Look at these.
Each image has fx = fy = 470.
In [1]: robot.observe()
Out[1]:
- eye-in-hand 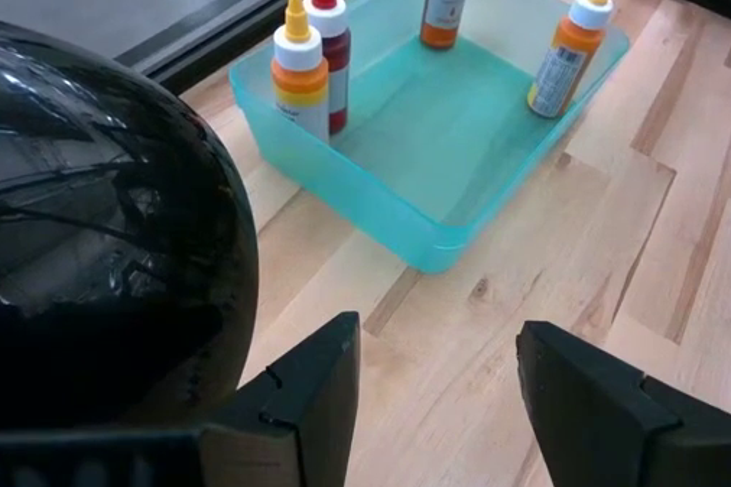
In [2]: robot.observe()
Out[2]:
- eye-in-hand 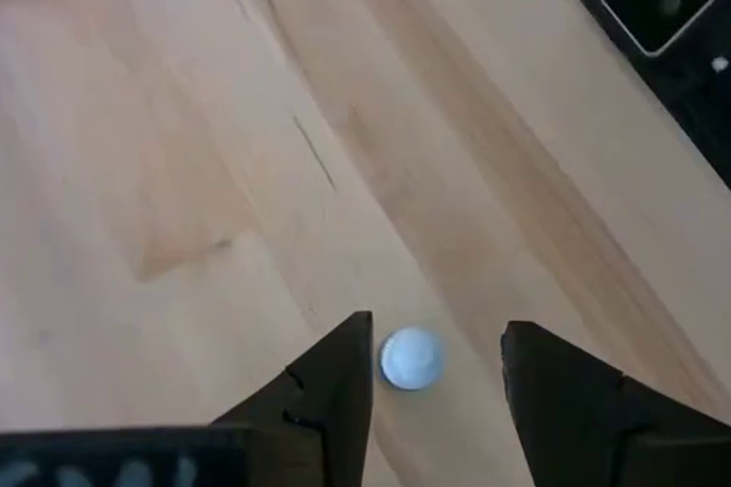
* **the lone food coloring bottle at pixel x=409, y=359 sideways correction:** 0.3 inches left.
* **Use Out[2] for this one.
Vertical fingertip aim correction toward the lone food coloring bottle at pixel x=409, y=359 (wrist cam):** Down.
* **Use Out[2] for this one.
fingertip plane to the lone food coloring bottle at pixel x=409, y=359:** 0.6 inches.
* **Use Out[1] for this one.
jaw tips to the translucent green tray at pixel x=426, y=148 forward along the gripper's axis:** 10.8 inches.
